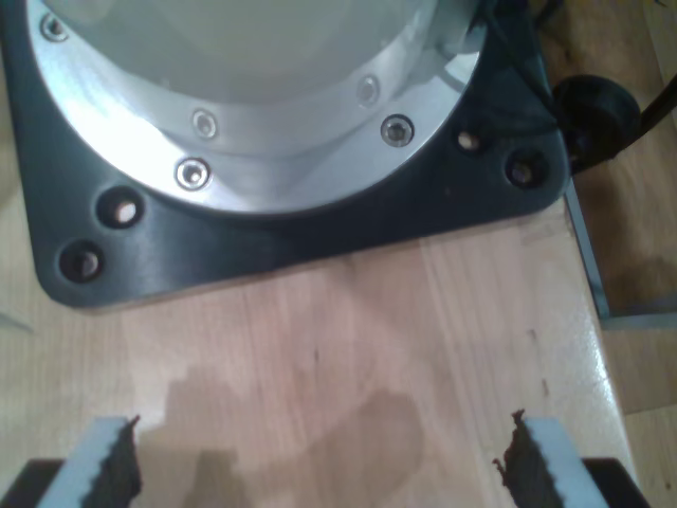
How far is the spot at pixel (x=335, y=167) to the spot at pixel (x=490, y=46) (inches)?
2.2 inches
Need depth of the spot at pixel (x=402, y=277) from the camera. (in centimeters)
17.7 centimeters
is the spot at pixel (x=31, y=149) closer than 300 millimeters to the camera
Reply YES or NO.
YES
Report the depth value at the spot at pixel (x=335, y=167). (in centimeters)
16.4 centimeters
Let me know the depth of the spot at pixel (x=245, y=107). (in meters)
0.141 meters
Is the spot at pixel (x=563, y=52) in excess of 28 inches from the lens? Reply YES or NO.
YES
